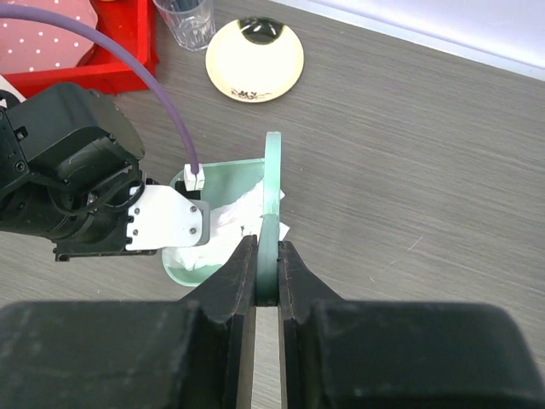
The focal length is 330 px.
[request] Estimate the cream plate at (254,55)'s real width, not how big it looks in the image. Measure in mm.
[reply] 150 mm
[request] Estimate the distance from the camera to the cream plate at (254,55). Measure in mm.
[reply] 525 mm
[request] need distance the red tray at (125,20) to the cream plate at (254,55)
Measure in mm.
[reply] 226 mm
